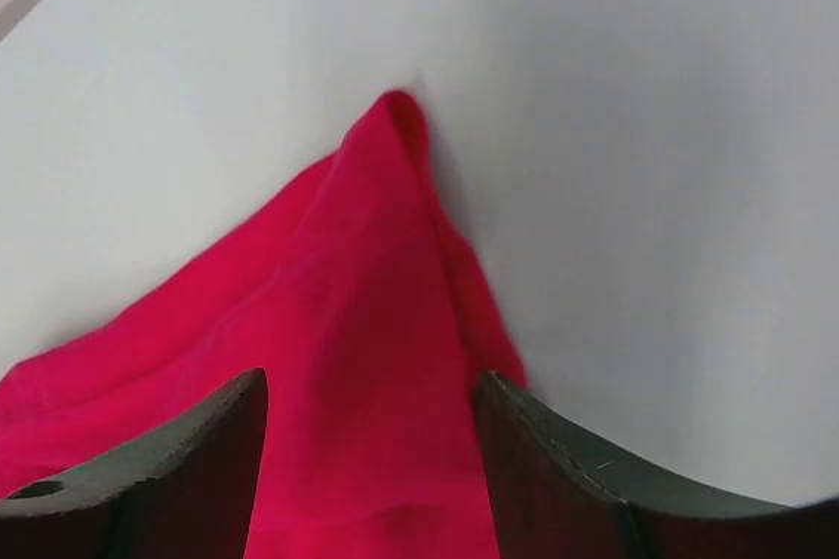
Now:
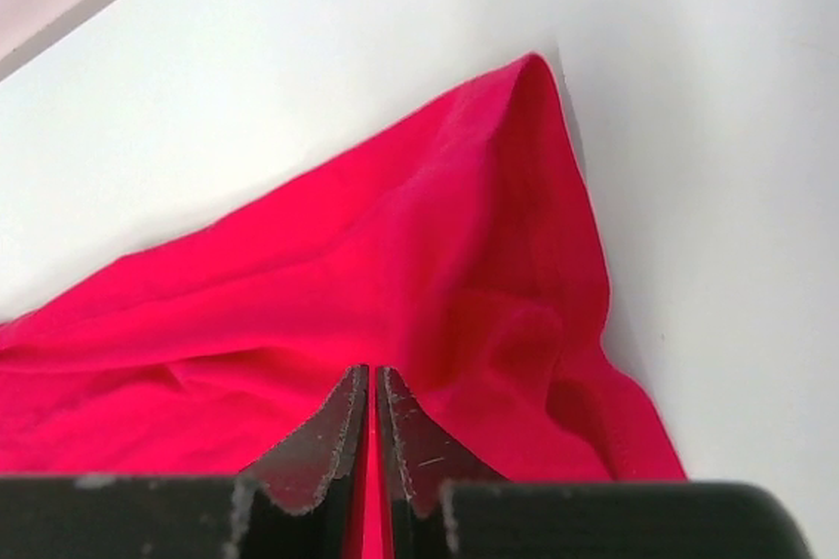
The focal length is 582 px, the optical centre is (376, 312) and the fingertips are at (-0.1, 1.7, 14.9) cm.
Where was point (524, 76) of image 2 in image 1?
[387, 120]
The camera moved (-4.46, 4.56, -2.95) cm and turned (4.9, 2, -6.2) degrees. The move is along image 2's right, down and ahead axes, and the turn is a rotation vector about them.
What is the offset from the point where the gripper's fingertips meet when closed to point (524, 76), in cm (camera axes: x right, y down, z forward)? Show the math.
Match in image 1: (387, 120)
Lens distortion: small
Corrected for the turn = (387, 120) rotated by (-4.9, -2, 6.2) degrees = (384, 175)
Disparity in x = 384 - 524 = -140 px
Pixels from centre = 384 - 376 = 8 px
Depth = (focal length * move right - pixels from centre * move ahead) / disparity = (582 * (-4.46) - 8 * (-2.95)) / (-140) = (-2595.72 - (-23.6)) / (-140) = -2572.12 / (-140) = 18.4 cm
Right of the camera = (x - centre x) * depth / focal length = (524 - 376) * 18.4 / 582 = 4.7 cm
Down from the camera = (y - centre y) * depth / focal length = (76 - 312) * 18.4 / 582 = -7.5 cm
From the fingertips = (right, down, depth) - fingertips = (4.7, -7.5, 18.4) - (-0.1, 1.7, 14.9) = (4.8, -9.2, 3.5) cm
Would the fingertips close on that exact spot? no
